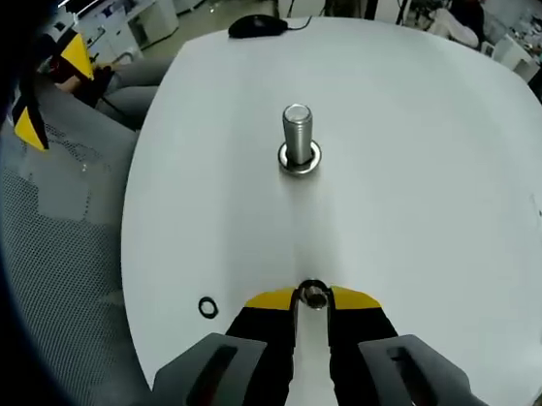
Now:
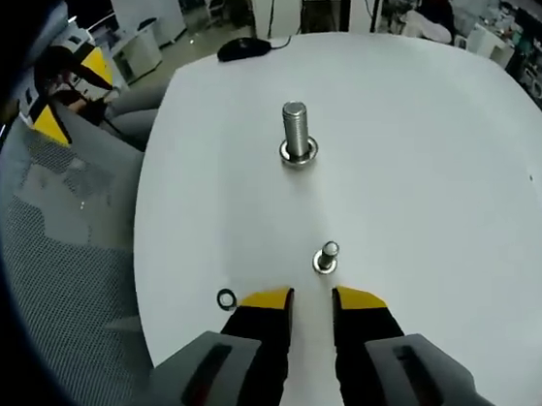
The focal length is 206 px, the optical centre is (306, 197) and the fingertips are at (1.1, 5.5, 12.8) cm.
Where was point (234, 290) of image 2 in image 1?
[215, 299]
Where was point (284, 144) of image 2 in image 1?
[284, 148]
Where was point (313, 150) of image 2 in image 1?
[316, 158]
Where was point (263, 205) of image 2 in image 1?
[255, 215]
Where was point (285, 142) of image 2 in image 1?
[285, 146]
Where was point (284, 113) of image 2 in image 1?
[285, 120]
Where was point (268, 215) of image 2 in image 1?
[259, 227]
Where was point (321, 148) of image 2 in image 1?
[324, 154]
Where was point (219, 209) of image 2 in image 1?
[208, 213]
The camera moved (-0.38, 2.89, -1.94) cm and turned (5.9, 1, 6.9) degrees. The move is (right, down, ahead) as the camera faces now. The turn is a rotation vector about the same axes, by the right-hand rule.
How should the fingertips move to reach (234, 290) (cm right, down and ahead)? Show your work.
In image 1: (215, 299)
Lens distortion: too large to triangulate
Estimated depth: about 14.8 cm
Right of the camera: about -5.9 cm
Down from the camera: about 7.6 cm
From the fingertips = (right, down, depth) - fingertips = (-5.9, 7.6, 14.8) - (1.1, 5.5, 12.8) = (-7.0, 2.1, 2.0) cm
Would the fingertips close on that exact spot? no
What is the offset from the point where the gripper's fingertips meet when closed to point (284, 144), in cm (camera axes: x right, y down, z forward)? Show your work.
In image 1: (284, 148)
Lens distortion: small
With the camera's turn undone = (284, 148) rotated by (-5.9, -1, -6.9) degrees = (276, 173)
Disparity in y = 173 - 144 = 29 px
Pixels from centre = 173 - 197 = -24 px
Depth = (focal length * move down - pixels from centre * move ahead) / disparity = (206 * 2.89 - (-24) * (-1.94)) / 29 = (595.34 - 46.56) / 29 = 548.78 / 29 = 18.9 cm
Right of the camera = (x - centre x) * depth / focal length = (284 - 306) * 18.9 / 206 = -2.0 cm
Down from the camera = (y - centre y) * depth / focal length = (144 - 197) * 18.9 / 206 = -4.9 cm
From the fingertips = (right, down, depth) - fingertips = (-2.0, -4.9, 18.9) - (1.1, 5.5, 12.8) = (-3.1, -10.4, 6.1) cm
Would the fingertips close on that exact spot? no
